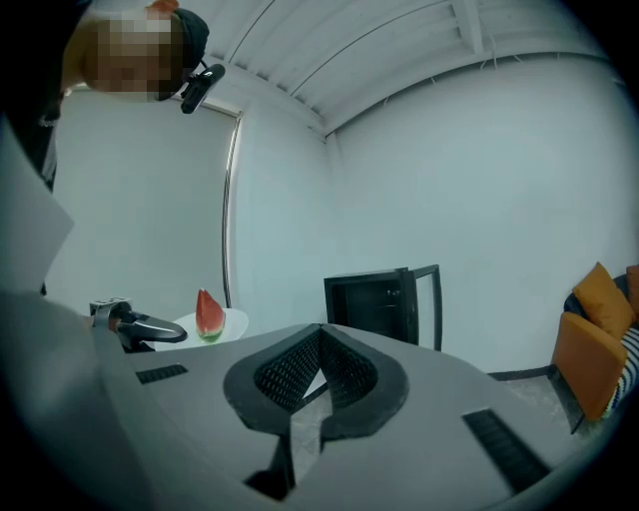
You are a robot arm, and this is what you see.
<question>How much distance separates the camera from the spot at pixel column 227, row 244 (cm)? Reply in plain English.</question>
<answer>I'd estimate 89.2 centimetres.</answer>
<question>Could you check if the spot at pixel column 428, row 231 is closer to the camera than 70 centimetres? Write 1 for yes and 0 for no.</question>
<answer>0</answer>
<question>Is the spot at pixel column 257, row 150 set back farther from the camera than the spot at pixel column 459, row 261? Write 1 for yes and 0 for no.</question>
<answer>1</answer>
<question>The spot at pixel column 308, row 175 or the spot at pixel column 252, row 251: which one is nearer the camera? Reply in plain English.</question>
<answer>Going with the spot at pixel column 252, row 251.</answer>
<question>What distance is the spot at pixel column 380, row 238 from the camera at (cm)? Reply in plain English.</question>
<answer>The spot at pixel column 380, row 238 sits about 128.0 centimetres away.</answer>
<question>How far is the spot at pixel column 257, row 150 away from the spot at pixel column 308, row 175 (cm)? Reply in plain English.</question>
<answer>Approximately 52.7 centimetres.</answer>
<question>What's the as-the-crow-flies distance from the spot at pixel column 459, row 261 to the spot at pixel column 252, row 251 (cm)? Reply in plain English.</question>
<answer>Somewhere around 142.3 centimetres.</answer>
